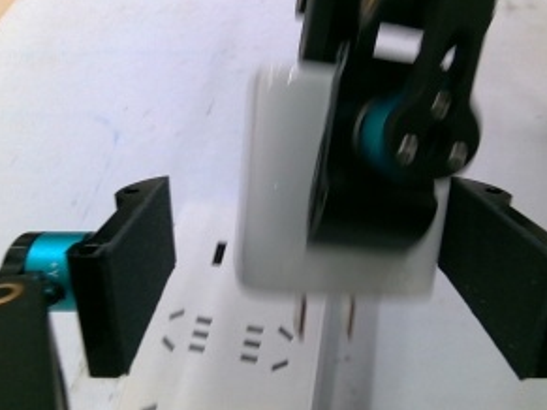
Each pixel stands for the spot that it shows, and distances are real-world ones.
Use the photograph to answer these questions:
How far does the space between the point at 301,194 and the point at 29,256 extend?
70mm

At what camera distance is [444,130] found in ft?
0.33

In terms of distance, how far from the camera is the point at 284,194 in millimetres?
119

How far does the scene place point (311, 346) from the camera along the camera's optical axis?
0.591 feet

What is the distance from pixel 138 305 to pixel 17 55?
391mm

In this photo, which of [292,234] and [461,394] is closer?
[292,234]

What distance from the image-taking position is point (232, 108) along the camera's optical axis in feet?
0.97

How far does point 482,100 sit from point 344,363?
7.39 inches

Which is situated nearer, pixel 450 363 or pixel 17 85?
pixel 450 363

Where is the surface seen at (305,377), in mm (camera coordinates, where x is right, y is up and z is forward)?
(14, -73, 175)

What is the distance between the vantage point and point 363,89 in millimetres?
109

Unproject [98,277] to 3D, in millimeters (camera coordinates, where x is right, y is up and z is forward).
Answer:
(-30, -12, 69)

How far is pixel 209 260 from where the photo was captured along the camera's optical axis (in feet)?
0.68

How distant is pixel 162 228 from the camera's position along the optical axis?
10.1 centimetres

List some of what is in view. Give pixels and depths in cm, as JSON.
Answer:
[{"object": "white power strip", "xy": [249, 369], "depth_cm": 17.9}]

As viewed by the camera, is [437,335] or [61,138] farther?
[61,138]

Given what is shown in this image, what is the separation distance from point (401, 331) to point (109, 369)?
0.16 metres

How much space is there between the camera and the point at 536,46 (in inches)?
10.97
